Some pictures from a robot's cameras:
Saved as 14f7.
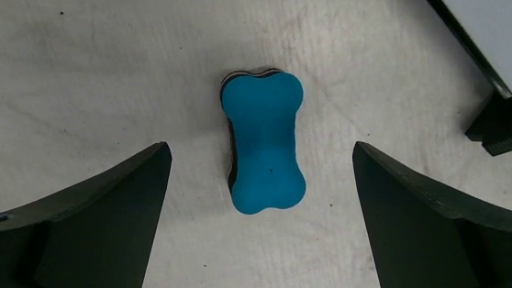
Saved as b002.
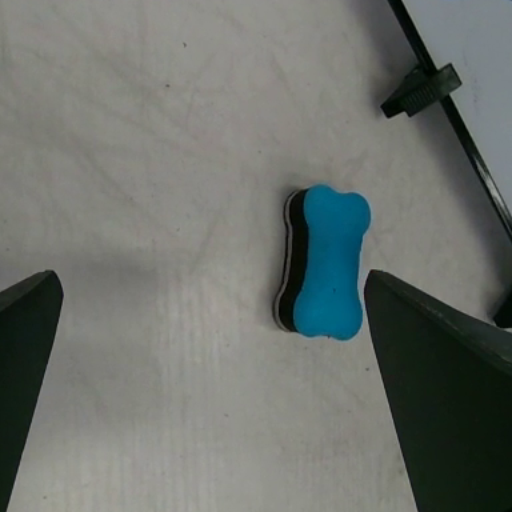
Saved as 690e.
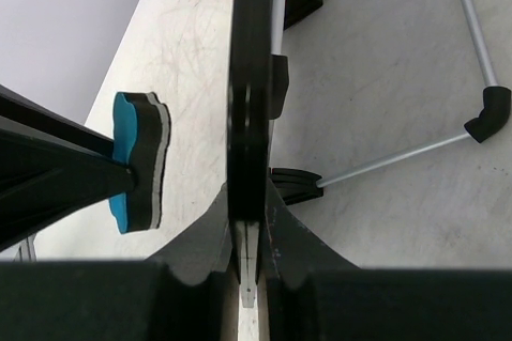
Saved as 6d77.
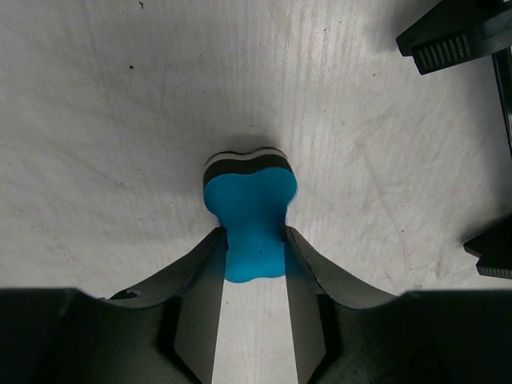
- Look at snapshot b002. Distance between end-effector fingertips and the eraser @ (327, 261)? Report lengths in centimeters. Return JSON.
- {"answer_cm": 10.9}
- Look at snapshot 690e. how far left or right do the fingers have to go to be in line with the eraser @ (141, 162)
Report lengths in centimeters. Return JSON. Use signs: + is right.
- {"right_cm": -5.2}
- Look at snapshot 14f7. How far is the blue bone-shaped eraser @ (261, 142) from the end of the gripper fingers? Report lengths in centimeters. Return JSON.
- {"answer_cm": 2.6}
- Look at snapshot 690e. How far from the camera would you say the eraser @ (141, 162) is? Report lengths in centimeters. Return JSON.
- {"answer_cm": 20.4}
